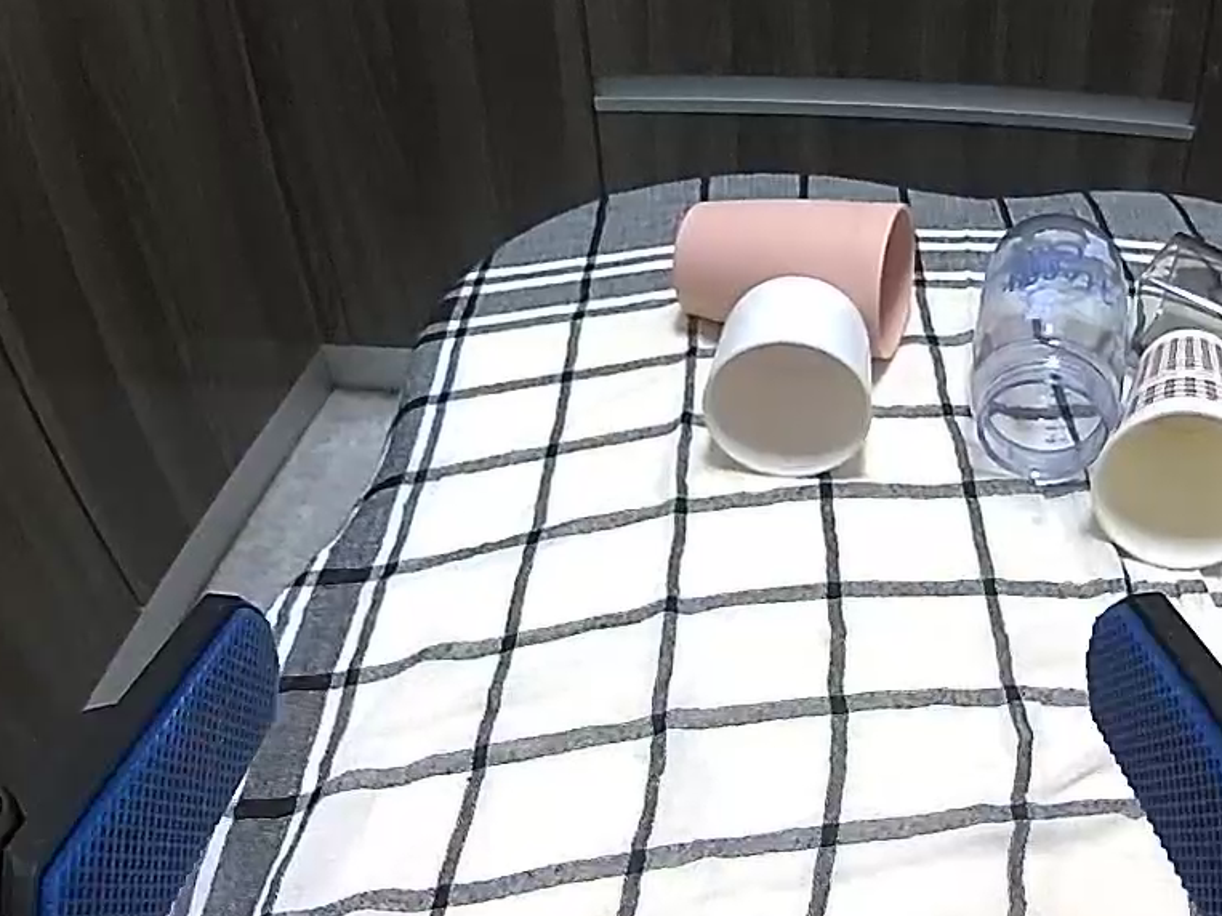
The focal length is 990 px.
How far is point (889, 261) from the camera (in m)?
0.485
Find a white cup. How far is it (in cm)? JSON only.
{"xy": [787, 402], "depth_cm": 39.2}
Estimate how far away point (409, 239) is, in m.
1.088
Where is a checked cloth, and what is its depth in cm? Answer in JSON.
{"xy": [679, 908], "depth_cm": 25.5}
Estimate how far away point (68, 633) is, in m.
0.727
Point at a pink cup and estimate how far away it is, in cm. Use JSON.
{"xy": [734, 244], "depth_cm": 46.5}
